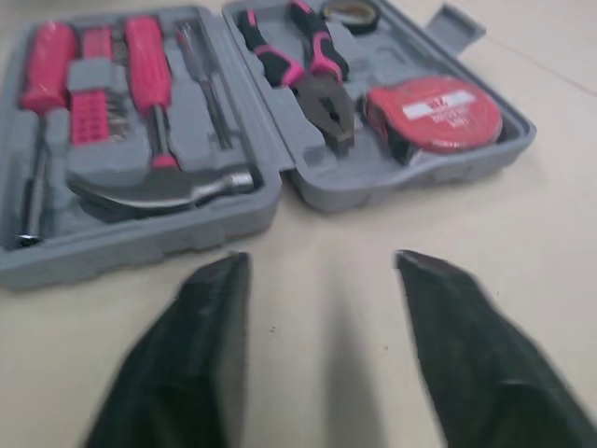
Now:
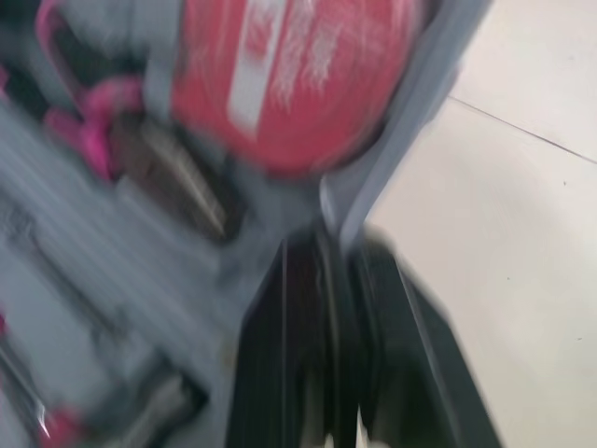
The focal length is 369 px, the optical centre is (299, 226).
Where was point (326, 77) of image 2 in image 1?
moved
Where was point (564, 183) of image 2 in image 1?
out of view
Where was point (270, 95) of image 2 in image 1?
moved
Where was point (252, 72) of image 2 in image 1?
moved
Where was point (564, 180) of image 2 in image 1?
out of view
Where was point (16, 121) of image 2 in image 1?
out of view
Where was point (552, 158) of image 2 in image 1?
out of view
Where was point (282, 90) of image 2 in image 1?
moved
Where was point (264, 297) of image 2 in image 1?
on the gripper
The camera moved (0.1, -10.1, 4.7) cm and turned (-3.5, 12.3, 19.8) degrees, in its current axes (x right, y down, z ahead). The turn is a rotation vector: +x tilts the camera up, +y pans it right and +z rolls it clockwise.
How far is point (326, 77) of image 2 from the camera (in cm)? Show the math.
Match in image 1: it moved, so can't triangulate
Estimated depth ≈ 6.4 cm
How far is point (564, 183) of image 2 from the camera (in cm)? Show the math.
Match in image 1: out of view, so can't triangulate
Estimated depth ≈ 18.7 cm
